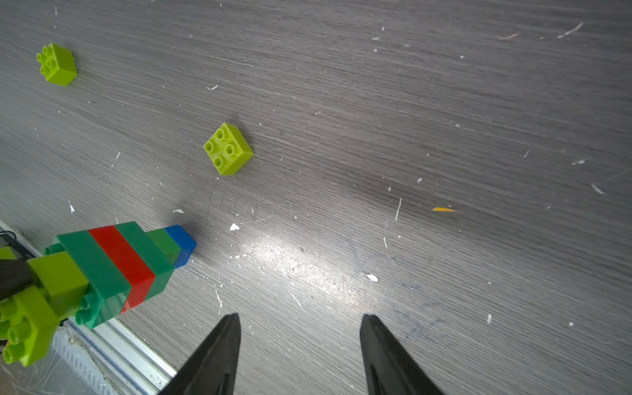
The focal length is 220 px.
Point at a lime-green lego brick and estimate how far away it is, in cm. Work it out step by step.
Location: (229, 151)
Edges: (211, 160), (244, 139)
Size in the image = √((244 − 211)² + (160 − 139)²) = 39 px
Actual size ≈ 3.6 cm
Depth = focal length × actual size / size in the image = 220 × 3.6 / 39 = 20.3 cm
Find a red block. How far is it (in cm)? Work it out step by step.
Location: (139, 275)
Edges: (111, 225), (141, 302)
Size in the image = √((141 − 111)² + (302 − 225)²) = 83 px
Actual size ≈ 6.8 cm
Depth = focal length × actual size / size in the image = 220 × 6.8 / 83 = 18.0 cm
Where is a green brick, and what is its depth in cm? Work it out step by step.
Location: (139, 240)
Edges: (134, 221), (162, 290)
Size in the image = √((162 − 134)² + (290 − 221)²) = 74 px
Actual size ≈ 6.6 cm
Depth = focal length × actual size / size in the image = 220 × 6.6 / 74 = 19.6 cm
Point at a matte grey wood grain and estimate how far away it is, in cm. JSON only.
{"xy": [439, 114], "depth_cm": 15.7}
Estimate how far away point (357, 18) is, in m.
0.172
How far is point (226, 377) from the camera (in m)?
0.077
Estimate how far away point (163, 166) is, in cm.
25.7
